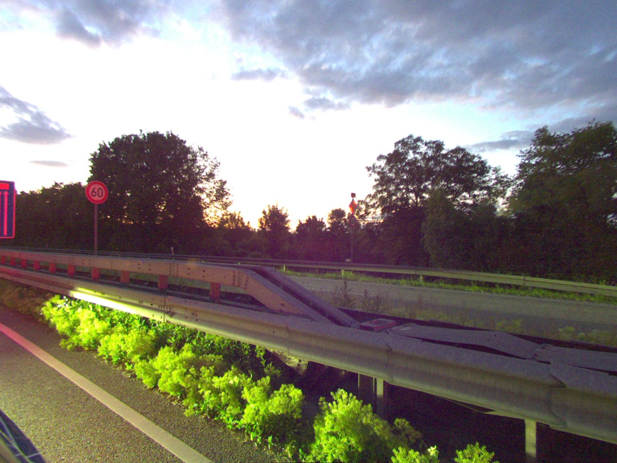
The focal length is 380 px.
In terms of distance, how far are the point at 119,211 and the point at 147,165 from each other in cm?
587

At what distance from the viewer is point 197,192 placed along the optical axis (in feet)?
123

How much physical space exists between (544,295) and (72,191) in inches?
2122

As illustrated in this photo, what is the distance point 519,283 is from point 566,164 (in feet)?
18.9

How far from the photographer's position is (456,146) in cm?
3351

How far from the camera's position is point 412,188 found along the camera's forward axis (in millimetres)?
35227

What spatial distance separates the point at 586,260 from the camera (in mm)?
14686

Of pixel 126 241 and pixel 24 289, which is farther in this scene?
pixel 126 241

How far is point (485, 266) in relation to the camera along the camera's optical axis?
17.3m

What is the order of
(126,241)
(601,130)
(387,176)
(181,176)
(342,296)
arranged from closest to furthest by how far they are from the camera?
(342,296)
(601,130)
(181,176)
(387,176)
(126,241)

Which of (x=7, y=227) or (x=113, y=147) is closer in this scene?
(x=7, y=227)

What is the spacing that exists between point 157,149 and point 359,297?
28.9 metres

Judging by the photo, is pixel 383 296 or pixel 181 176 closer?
pixel 383 296

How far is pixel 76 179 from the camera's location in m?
53.0

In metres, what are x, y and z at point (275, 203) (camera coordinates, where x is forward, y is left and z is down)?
(42.87, 3.69, -3.07)

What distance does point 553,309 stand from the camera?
382 inches

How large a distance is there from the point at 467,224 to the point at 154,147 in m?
27.2

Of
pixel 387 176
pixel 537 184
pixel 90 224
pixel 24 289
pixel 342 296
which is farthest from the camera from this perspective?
pixel 90 224

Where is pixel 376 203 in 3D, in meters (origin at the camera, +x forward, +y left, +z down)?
(38.19, -6.74, -2.70)

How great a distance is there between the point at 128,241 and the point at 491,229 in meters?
34.9

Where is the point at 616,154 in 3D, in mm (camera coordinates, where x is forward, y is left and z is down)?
(14036, -11189, -2706)

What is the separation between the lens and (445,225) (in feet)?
65.1

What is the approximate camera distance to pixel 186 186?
3261 cm
